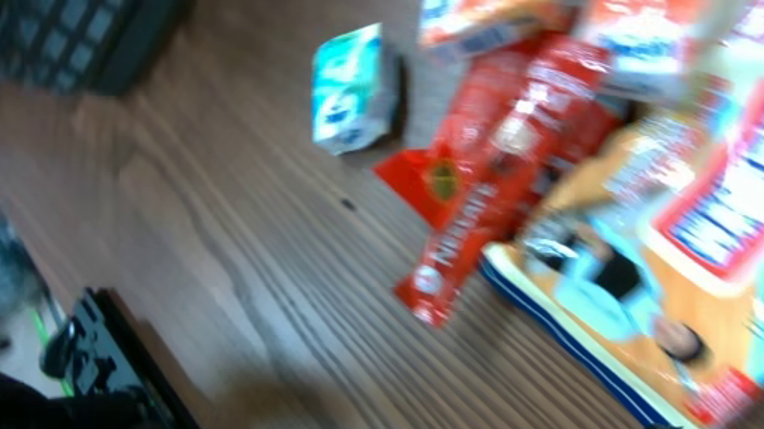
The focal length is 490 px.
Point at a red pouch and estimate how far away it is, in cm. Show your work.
Pixel: (567, 68)
Opposite edges: (414, 311), (585, 44)
Span in pixels = √((585 - 414)² + (311 - 44)²) = 317 px
Physical span ≈ 15.1 cm
Distance = focal length × physical span / span in pixels = 490 × 15.1 / 317 = 23.3 cm
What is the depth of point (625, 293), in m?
0.224
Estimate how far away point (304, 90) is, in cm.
37.2
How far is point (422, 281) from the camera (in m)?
0.252
